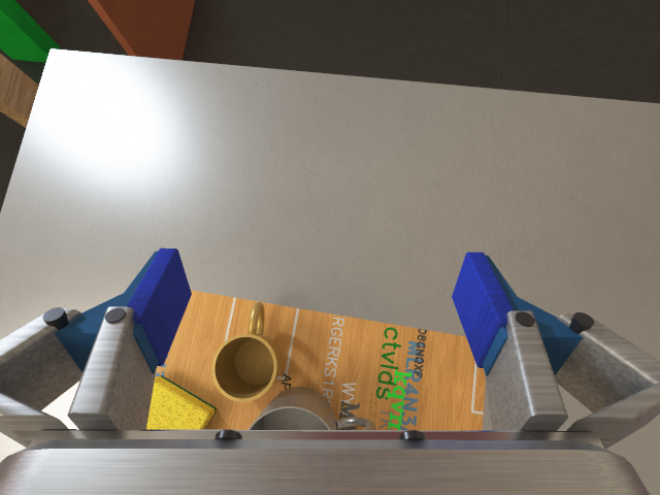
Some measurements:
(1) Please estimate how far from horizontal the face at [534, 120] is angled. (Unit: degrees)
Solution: ~0 deg
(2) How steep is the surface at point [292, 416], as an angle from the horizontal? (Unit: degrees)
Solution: ~0 deg
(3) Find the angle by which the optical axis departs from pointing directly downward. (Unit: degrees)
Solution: ~12 deg
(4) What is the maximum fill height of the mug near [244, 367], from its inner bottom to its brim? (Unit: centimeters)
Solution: ~7.3 cm
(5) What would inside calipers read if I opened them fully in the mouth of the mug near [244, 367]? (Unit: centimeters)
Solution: ~6.4 cm
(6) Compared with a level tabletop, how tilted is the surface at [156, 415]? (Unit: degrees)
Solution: ~0 deg
